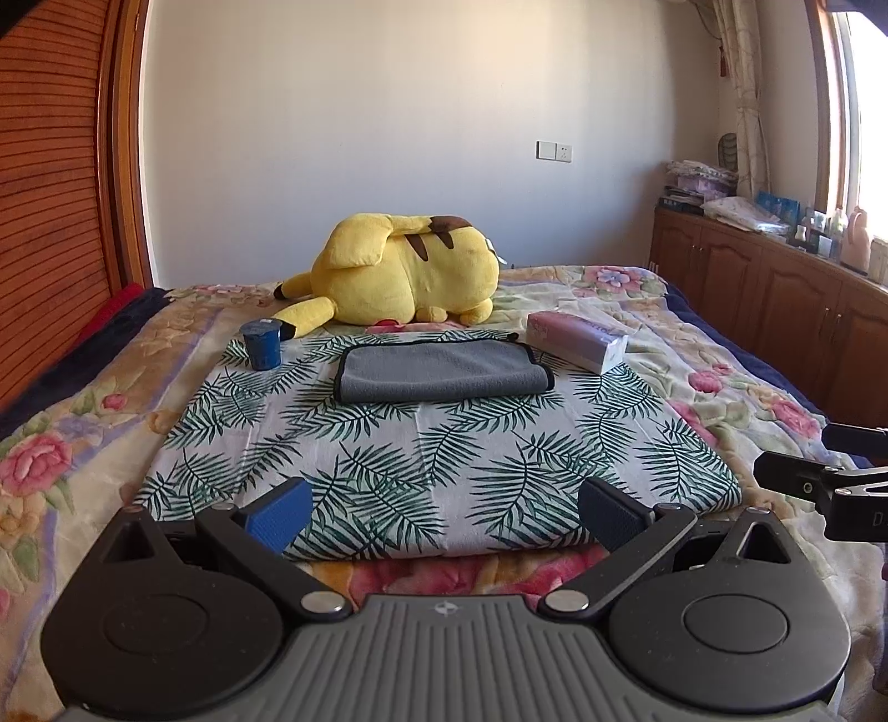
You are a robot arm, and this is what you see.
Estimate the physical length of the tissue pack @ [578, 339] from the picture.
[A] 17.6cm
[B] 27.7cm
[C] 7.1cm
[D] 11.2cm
[A]
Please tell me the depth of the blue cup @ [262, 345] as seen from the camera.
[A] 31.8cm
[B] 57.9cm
[B]
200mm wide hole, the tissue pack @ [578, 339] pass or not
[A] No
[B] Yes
[B]
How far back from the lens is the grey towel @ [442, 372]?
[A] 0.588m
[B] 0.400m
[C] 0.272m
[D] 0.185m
[A]
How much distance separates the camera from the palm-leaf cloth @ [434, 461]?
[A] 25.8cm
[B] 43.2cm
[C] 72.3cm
[B]
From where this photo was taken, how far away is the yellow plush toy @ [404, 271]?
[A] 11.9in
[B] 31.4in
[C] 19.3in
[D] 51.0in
[B]
